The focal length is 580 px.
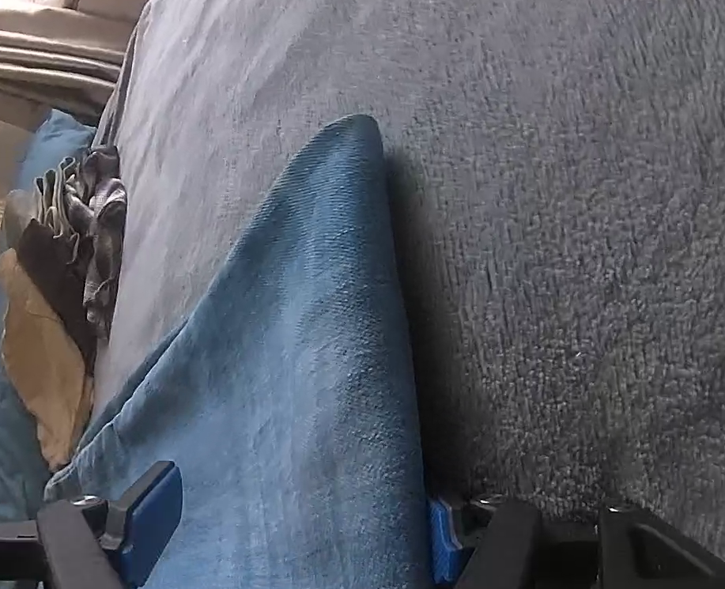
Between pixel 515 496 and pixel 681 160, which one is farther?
pixel 515 496

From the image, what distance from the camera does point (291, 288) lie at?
0.575 feet

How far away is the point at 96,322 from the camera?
0.576m

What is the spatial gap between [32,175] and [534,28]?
114.1 cm

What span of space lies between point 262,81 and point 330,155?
133mm

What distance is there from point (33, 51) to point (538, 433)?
5.527 ft

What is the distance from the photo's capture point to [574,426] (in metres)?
0.105

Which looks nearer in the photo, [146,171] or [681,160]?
[681,160]

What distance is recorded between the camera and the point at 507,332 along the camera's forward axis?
0.124m

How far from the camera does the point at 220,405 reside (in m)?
0.214

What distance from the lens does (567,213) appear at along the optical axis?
0.377ft

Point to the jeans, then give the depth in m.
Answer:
(298, 358), 0.163 m

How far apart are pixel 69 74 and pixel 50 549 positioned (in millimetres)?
1608

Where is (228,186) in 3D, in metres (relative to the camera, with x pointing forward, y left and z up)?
(0.299, 0.069, 0.057)

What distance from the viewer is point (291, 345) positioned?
17.0cm

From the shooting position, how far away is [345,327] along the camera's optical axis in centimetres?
14.6

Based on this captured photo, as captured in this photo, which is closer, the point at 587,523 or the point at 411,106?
the point at 587,523

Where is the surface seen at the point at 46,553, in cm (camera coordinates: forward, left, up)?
(7.0, 4.5, -3.7)
